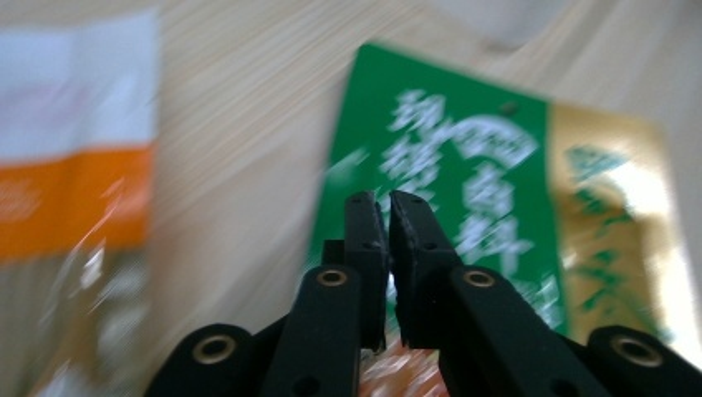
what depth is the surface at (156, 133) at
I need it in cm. ~16.6 centimeters
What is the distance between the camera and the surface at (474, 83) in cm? ~19.2 centimeters
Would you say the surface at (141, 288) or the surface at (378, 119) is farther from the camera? The surface at (378, 119)
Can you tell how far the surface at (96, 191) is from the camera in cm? ~11.8 centimeters
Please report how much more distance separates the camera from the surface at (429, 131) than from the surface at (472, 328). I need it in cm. ~11.5 centimeters
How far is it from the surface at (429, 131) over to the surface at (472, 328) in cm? ~12.8 centimeters
